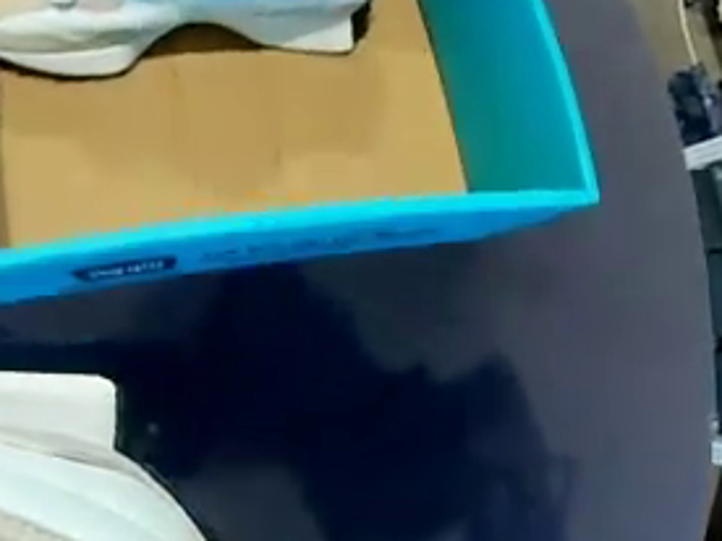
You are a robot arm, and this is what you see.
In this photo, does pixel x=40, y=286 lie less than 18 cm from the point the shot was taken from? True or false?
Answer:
false
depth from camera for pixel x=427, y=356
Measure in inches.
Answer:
16.1 in
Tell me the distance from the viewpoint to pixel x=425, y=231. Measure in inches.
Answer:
12.9 in
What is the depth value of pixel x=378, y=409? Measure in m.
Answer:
0.391 m
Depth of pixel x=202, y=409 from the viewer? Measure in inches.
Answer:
13.8 in
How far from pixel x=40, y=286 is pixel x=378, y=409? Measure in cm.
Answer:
24.5 cm
